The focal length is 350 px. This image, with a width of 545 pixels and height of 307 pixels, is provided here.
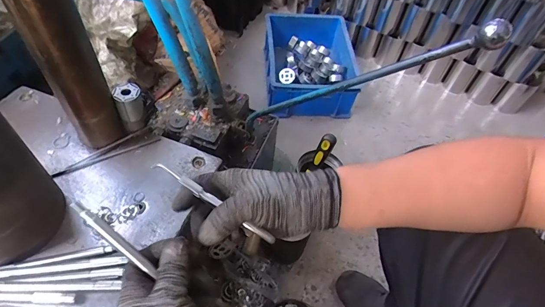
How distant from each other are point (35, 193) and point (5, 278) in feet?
0.318

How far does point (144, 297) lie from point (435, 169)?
1.015 feet

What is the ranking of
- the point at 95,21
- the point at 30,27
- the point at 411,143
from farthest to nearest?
the point at 411,143 → the point at 95,21 → the point at 30,27

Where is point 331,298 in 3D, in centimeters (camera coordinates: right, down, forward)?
(14.0, 34.9, 83.3)

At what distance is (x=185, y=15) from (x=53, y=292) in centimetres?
40.1

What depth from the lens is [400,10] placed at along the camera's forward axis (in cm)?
124.7

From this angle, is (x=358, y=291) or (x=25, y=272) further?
(x=358, y=291)

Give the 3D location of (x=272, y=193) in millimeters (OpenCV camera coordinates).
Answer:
(0, 38, 328)

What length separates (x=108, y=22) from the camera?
2.154 feet

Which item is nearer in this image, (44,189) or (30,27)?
(30,27)

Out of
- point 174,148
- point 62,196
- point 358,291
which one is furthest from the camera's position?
point 358,291

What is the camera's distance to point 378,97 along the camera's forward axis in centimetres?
128.8

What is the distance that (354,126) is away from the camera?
1179 millimetres

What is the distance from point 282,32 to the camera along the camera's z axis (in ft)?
4.526

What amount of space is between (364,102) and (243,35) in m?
0.598

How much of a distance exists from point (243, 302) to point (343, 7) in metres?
1.192

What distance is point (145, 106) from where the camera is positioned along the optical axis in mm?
510

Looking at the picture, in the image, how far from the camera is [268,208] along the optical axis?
32.7 centimetres

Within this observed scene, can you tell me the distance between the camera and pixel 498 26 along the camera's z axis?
344 mm

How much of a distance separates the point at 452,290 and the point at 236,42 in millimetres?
1223

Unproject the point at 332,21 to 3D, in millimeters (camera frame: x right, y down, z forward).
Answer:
(231, -506, 1354)

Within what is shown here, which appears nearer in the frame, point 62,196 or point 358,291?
point 62,196

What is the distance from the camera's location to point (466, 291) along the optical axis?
446mm
